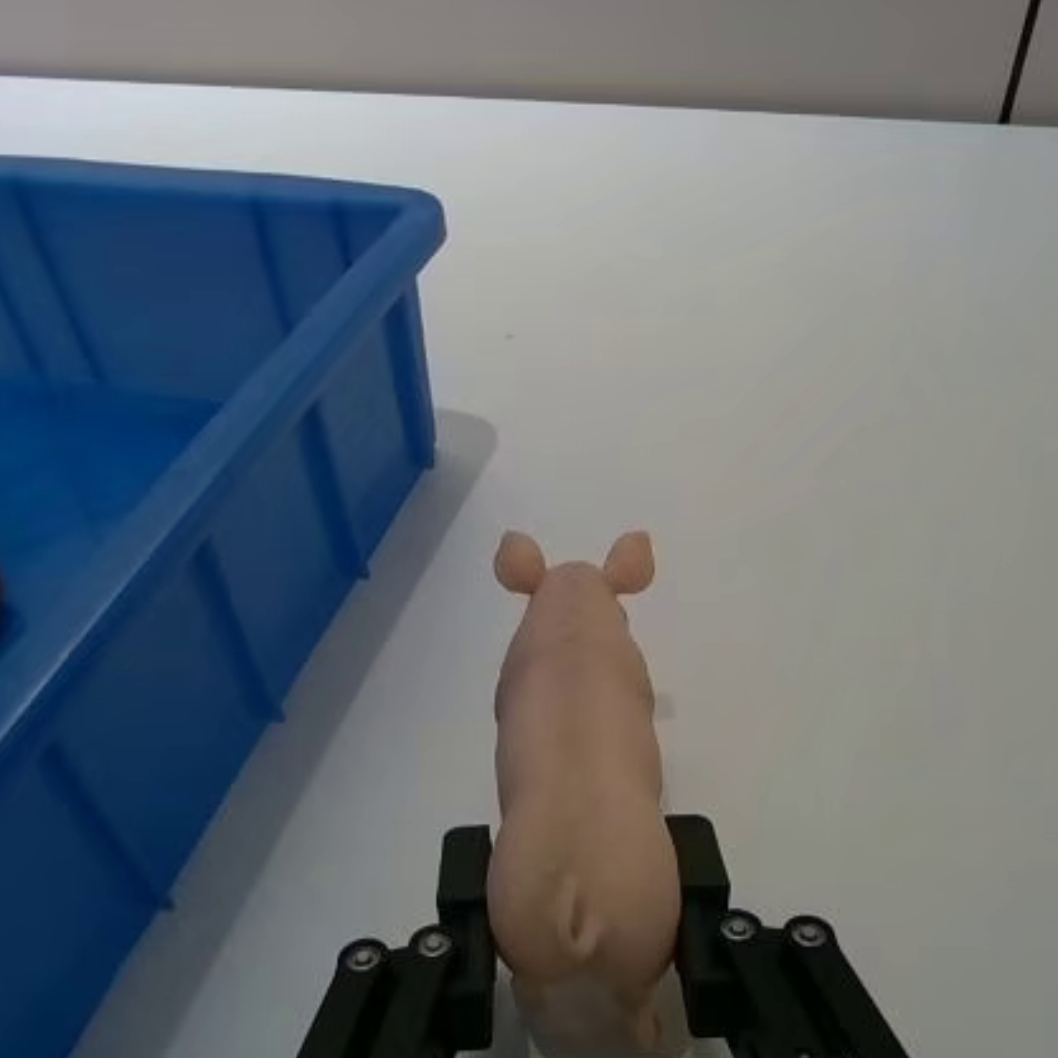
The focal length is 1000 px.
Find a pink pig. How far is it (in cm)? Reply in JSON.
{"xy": [572, 729], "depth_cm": 16.1}
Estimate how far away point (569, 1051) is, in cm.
15.0
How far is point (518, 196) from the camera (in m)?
0.41
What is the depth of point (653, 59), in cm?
47.0
